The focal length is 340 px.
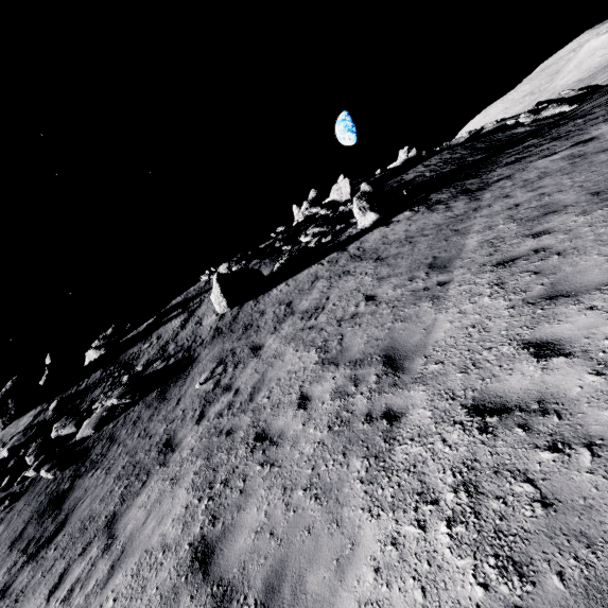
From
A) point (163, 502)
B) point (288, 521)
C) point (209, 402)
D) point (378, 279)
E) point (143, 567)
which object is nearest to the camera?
point (288, 521)

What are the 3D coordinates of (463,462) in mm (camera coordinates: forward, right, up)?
(3288, 1532, -1530)

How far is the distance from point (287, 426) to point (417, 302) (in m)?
3.91

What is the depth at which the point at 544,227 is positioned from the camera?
280 inches

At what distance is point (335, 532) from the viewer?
11.8 feet

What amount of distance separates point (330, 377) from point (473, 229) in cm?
668

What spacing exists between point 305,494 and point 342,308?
651 centimetres

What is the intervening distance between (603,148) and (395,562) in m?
12.4

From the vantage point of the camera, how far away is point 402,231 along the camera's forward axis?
48.9ft

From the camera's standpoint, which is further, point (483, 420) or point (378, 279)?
point (378, 279)

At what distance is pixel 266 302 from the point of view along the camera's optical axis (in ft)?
53.1

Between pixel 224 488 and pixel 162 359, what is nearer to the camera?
pixel 224 488

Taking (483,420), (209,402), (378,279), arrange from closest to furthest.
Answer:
1. (483,420)
2. (209,402)
3. (378,279)

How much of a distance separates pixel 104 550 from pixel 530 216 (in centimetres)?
1154

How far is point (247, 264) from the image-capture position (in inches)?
955

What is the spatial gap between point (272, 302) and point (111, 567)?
11187mm

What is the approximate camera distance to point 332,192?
108 feet

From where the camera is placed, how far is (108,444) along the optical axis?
37.3ft

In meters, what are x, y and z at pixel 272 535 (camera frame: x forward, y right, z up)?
(4.07, -0.39, -2.80)

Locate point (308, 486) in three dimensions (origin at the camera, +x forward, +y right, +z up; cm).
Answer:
(445, 5, -241)

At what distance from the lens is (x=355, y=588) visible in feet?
9.61

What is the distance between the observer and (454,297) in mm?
6769

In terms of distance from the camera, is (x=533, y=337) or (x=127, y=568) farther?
(x=127, y=568)
